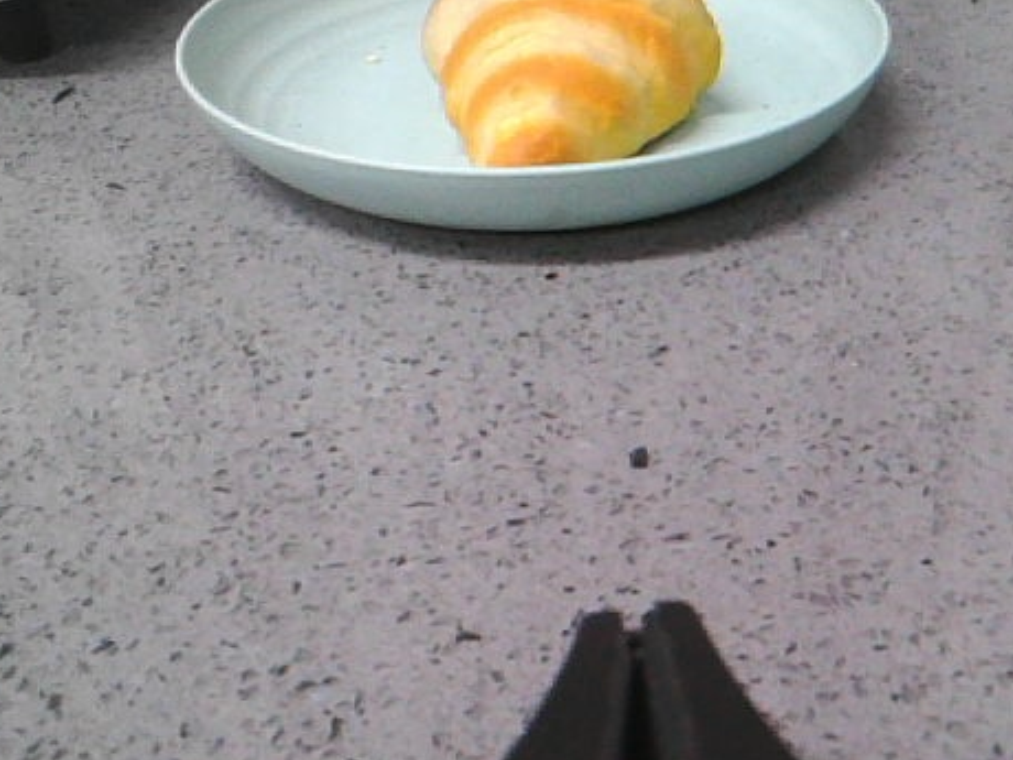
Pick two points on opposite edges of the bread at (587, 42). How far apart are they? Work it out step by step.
Real size ≈ 7.7 cm
Opposite edges: (442, 97), (702, 0)
Apparent size = sqrt((702 - 442)^2 + (97 - 0)^2) = 278 px
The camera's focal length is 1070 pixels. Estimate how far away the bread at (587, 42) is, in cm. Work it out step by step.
Depth = focal length * real size / apparent size = 1070 * 7.7 / 278 = 29.6 cm
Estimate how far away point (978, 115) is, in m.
0.33
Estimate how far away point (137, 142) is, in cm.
31.4
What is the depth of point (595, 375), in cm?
22.4
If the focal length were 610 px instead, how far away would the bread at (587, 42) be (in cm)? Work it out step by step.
Depth = focal length * real size / apparent size = 610 * 7.7 / 278 = 16.9 cm
